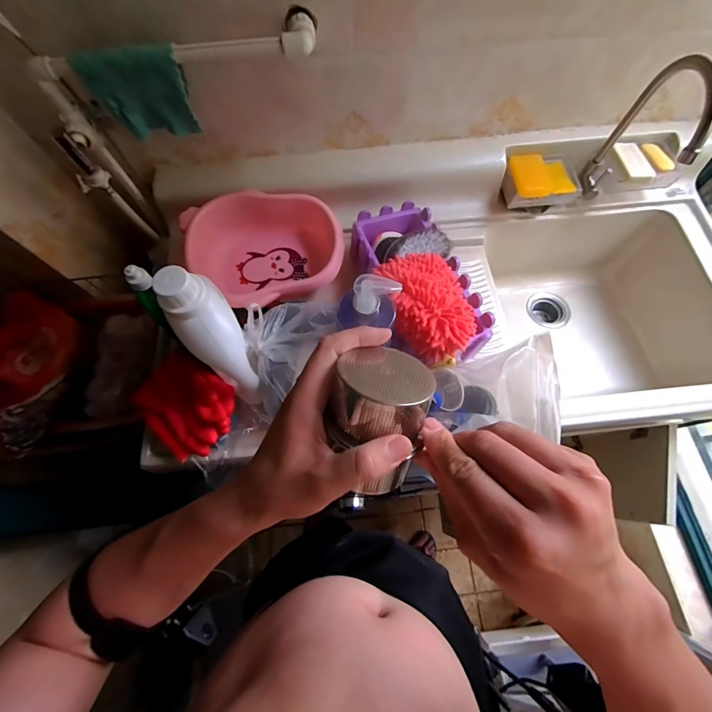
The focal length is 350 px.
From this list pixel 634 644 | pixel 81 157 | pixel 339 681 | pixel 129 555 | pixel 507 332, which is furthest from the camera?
pixel 507 332

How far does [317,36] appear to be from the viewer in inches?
21.49

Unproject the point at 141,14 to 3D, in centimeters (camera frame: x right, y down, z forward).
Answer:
(-30.7, -49.0, 50.1)

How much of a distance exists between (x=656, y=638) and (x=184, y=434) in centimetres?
57.0

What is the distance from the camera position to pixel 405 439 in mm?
212

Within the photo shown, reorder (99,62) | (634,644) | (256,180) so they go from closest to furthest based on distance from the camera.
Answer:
(634,644) → (99,62) → (256,180)

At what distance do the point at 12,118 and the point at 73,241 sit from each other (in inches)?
8.12

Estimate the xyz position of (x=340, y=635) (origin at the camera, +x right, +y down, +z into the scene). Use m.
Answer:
(-0.015, 0.266, 0.333)

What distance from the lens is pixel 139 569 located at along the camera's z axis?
26.5cm

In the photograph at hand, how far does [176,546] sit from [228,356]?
0.282 m

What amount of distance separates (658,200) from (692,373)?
400 millimetres

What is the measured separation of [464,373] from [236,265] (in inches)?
20.09

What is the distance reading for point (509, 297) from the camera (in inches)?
37.30

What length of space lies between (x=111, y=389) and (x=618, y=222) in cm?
121.2

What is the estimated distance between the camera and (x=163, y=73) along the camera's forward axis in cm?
50.3

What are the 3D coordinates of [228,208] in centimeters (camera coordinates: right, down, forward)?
(-25.1, -29.1, 68.6)

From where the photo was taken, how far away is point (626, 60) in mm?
635

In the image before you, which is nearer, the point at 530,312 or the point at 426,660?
the point at 426,660

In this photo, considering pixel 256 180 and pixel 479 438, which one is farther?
pixel 256 180

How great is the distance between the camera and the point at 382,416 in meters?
0.219

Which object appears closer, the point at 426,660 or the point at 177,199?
the point at 426,660

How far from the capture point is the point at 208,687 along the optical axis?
1.136 feet

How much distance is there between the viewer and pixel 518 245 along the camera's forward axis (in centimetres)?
97.5
